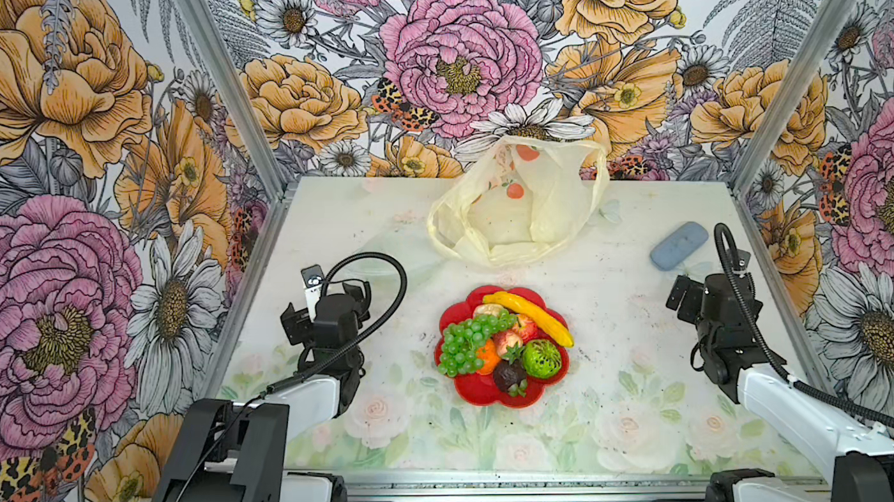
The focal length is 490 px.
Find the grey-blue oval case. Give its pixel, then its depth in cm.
(674, 249), 106.8 cm
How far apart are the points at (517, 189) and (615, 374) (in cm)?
51.8
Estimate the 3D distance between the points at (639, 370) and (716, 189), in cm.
57.9
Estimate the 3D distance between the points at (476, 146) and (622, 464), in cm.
74.8
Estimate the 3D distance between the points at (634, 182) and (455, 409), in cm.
74.6
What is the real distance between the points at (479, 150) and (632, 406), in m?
0.666
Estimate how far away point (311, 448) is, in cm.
83.8
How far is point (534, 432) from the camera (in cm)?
85.0
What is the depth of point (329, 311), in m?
0.705
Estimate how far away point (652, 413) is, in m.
0.879
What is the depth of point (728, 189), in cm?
126.6
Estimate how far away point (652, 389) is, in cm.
90.5
